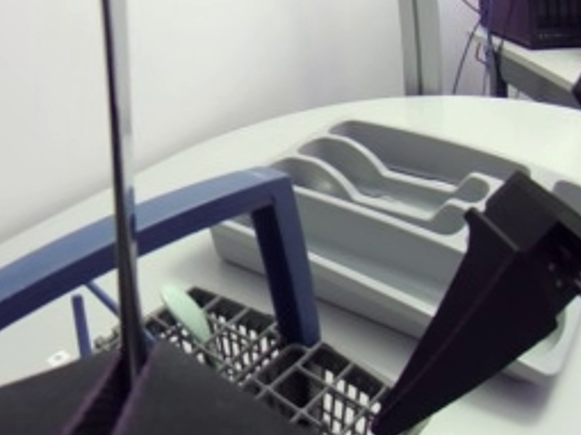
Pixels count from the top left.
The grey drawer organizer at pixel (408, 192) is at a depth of 57.0 cm.
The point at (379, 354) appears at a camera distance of 38.2 cm.
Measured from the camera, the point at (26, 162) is 60.8 cm away.
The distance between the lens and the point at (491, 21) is 125.7 cm.
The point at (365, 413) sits 19.5 cm from the camera.
